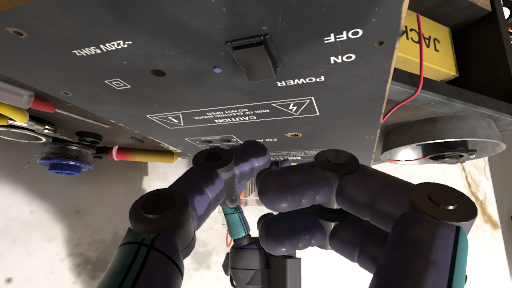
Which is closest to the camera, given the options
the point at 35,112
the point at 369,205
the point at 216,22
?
the point at 369,205

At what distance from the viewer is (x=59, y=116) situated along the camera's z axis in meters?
0.268

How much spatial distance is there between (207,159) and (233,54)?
0.039 meters

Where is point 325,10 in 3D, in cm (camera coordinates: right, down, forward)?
(1.9, -3.6, 7.8)

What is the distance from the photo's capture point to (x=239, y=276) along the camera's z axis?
0.207 meters

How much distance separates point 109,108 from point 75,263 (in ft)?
1.026

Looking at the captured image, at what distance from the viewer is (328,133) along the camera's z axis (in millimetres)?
181

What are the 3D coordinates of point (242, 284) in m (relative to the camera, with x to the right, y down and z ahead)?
(-0.010, 0.102, 0.208)

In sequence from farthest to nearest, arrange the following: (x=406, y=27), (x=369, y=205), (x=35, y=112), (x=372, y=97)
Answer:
(x=406, y=27), (x=35, y=112), (x=372, y=97), (x=369, y=205)

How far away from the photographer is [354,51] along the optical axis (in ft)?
0.316

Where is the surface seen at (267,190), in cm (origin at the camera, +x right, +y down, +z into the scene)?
(0.3, 1.0, 6.4)

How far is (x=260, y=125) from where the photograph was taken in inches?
6.71

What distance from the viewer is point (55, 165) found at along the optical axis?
0.318 metres

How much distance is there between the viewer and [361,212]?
6.2cm

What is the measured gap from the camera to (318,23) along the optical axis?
0.274 ft

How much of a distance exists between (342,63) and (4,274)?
43.9cm

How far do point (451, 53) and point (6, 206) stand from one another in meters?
0.546

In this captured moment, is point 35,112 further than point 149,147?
No

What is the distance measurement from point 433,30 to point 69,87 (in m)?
0.337

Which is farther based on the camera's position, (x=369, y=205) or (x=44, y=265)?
(x=44, y=265)

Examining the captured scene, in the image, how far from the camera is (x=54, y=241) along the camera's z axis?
1.187ft

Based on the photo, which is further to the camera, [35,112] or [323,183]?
[35,112]

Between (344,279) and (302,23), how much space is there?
53.3 cm
